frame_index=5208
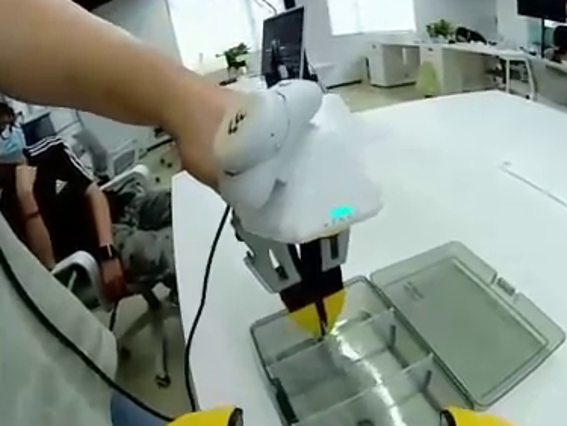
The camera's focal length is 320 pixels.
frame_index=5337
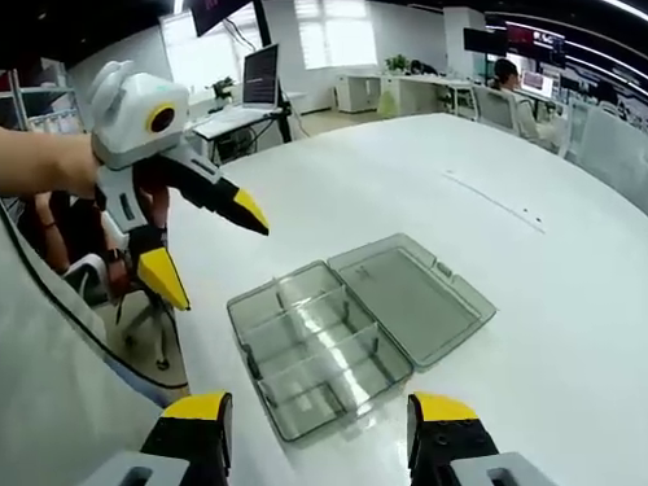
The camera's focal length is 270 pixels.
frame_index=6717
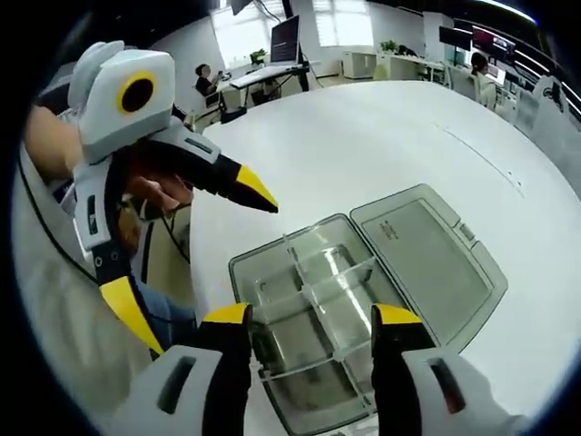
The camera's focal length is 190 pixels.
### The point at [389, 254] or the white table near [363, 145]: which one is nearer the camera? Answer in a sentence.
Depth-wise, of the point at [389, 254] and the white table near [363, 145], the nearer is the point at [389, 254].

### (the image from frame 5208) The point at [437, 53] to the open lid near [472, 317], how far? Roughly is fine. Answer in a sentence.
The direct distance between the point at [437, 53] and the open lid near [472, 317] works out to 4.1 metres.

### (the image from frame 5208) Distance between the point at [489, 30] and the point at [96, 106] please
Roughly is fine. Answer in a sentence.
The segment joining the point at [489, 30] and the point at [96, 106] has a length of 6.5 metres.

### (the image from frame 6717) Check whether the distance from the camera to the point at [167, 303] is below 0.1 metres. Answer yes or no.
No

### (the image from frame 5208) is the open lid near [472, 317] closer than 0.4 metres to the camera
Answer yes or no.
Yes

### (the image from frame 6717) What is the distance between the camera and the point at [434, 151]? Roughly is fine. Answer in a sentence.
Relative to the camera, the point at [434, 151] sits at a depth of 0.3 metres.

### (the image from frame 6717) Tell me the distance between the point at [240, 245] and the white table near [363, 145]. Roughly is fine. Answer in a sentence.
A string stretched from the point at [240, 245] to the white table near [363, 145] would measure 0.3 metres.

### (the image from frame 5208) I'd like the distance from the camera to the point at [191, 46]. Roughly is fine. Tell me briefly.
The point at [191, 46] sits 3.8 metres from the camera.

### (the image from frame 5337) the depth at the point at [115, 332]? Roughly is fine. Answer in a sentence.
The point at [115, 332] has a depth from the camera of 1.2 metres.

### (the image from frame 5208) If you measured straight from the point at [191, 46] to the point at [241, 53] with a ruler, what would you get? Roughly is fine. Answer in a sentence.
The distance of the point at [191, 46] from the point at [241, 53] is about 1.5 metres.

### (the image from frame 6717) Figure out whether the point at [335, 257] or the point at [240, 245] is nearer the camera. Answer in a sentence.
Of the point at [240, 245] and the point at [335, 257], the shallower in depth is the point at [335, 257].

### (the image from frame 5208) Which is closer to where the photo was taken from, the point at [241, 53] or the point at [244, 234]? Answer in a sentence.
Of the point at [241, 53] and the point at [244, 234], nearest the camera position is the point at [244, 234].

